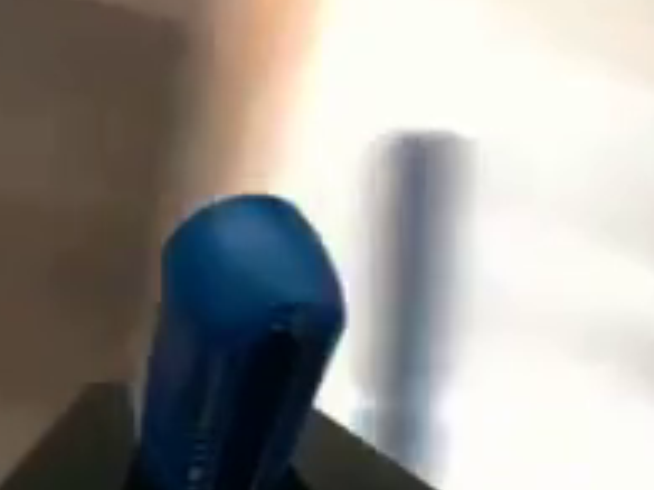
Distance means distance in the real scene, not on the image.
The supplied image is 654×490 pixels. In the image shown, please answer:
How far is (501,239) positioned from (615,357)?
42 millimetres

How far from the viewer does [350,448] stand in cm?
9.3

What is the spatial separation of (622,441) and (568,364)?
0.024 meters

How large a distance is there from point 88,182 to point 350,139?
0.075 meters

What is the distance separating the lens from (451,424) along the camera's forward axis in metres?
0.301

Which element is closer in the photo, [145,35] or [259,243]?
[259,243]

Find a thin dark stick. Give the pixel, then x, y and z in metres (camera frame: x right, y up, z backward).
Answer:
(417, 263), at (0.023, -0.005, -0.310)

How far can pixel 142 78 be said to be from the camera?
0.316 metres

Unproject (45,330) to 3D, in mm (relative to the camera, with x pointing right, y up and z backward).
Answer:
(-78, -24, -296)

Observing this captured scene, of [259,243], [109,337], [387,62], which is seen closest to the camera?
[259,243]

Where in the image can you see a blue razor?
[229,448]

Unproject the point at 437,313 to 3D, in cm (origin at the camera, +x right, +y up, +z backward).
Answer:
(2.8, -1.9, -30.8)

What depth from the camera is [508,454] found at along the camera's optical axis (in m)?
0.301

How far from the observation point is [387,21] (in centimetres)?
32.4

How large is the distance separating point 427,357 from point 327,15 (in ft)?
0.335

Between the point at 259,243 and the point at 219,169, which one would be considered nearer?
the point at 259,243

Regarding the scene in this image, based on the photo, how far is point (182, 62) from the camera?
31.8 cm

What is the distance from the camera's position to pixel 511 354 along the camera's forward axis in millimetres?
307

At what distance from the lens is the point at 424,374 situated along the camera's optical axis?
0.303 metres
